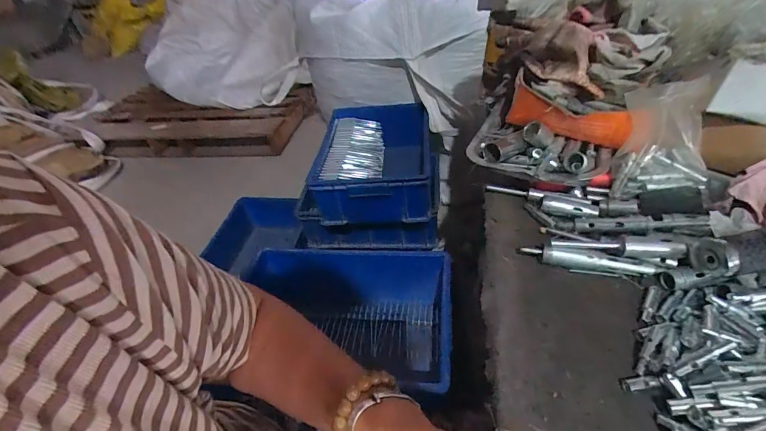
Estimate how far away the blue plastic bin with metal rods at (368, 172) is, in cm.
100.2
